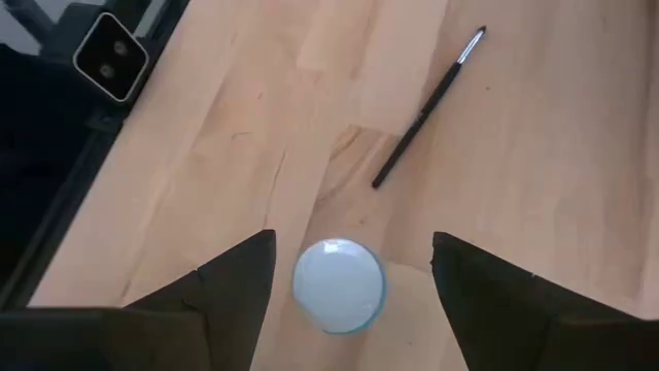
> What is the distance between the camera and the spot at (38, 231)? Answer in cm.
21.4 cm, roughly.
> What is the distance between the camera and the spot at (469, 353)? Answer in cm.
8.3 cm, roughly.
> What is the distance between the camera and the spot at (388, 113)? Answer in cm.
22.2 cm, roughly.
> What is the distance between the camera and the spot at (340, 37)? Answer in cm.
24.4 cm, roughly.
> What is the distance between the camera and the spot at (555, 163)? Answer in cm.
20.4 cm, roughly.
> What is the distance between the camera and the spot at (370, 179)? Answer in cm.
21.0 cm, roughly.
